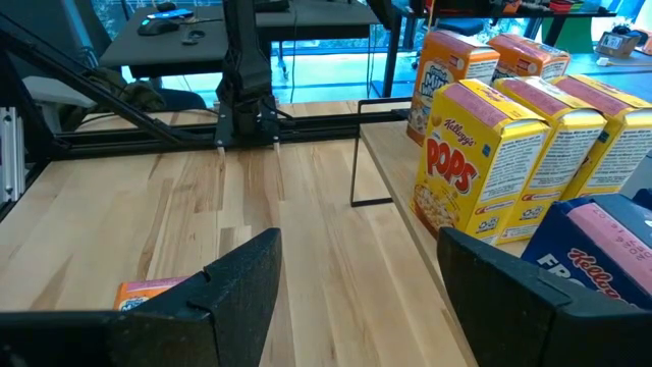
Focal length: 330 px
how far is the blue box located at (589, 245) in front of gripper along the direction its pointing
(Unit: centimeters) roughly 2.1 cm
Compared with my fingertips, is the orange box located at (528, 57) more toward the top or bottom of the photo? top
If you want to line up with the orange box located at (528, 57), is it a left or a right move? right
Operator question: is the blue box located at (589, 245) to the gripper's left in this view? no
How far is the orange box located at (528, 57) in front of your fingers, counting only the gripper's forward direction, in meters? roughly 0.250 m
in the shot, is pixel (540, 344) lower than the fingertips yes
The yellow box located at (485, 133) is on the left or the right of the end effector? right
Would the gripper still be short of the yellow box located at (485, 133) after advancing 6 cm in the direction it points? yes
